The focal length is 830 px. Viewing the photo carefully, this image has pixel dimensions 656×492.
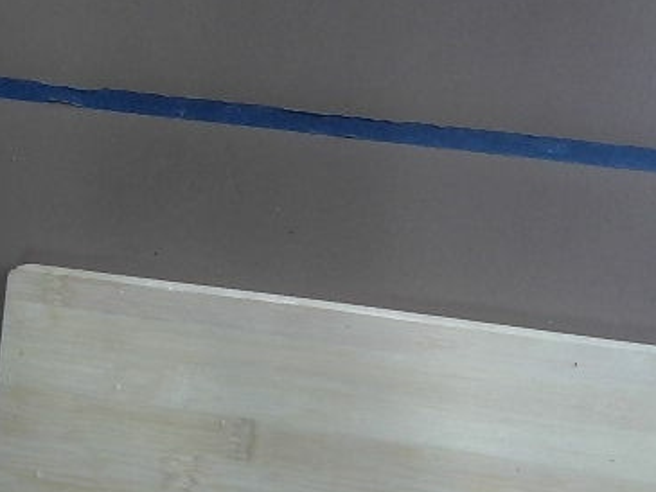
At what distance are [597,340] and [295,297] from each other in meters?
0.132

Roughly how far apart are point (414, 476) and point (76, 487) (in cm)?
15.1

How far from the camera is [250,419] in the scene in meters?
0.368

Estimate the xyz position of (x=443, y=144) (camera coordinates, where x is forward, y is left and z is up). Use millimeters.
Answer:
(365, -51, 45)

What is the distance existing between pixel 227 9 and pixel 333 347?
158mm

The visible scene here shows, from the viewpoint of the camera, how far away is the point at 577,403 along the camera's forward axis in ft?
1.163

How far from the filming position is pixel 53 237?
38.7cm

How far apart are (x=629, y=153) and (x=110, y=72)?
234 millimetres

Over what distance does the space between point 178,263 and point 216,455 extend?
0.287 feet

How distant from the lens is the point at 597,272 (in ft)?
1.189

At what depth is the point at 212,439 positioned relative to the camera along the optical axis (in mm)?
370

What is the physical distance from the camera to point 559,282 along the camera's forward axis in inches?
14.35

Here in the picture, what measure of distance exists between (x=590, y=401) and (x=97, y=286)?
22.0 cm

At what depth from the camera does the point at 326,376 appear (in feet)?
1.195

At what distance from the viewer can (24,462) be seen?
0.380 metres

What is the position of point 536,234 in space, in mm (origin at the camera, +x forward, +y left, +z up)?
(364, -91, 5)

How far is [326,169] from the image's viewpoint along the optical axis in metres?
0.372

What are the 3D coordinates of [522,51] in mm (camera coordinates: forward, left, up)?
(359, -85, 85)
